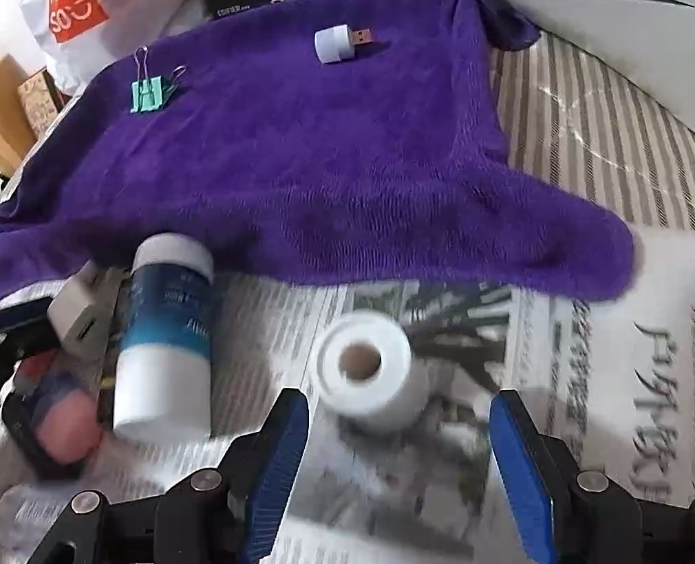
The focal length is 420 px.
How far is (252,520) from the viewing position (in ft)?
0.233

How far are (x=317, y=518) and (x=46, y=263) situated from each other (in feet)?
0.720

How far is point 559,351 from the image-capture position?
0.402 feet

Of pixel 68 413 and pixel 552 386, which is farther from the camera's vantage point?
pixel 68 413

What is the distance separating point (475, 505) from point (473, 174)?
0.099 metres

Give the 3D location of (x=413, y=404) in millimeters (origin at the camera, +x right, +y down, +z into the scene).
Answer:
(19, 35, 118)

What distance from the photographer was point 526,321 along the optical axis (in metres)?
0.131

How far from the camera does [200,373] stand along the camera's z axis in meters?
0.138

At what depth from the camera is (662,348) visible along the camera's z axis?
0.108 m

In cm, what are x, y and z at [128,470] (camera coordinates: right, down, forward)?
(-9.3, 7.6, 14.5)

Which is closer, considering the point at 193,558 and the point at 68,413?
the point at 193,558

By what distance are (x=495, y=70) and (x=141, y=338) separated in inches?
8.81

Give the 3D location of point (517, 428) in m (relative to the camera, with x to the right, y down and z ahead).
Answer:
(0.040, 0.035, 0.091)

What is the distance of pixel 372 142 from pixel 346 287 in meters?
0.077

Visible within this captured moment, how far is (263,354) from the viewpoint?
15.6 centimetres

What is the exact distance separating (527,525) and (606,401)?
0.189 ft

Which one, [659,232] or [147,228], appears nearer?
[659,232]

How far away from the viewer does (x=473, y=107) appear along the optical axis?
14.5cm

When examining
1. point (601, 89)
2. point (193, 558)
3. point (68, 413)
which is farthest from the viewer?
point (601, 89)

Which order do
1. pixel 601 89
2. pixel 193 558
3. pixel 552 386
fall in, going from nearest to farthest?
pixel 193 558, pixel 552 386, pixel 601 89

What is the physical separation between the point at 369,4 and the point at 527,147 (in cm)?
16.2

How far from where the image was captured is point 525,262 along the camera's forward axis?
0.129 meters

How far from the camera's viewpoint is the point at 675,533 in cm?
5.2
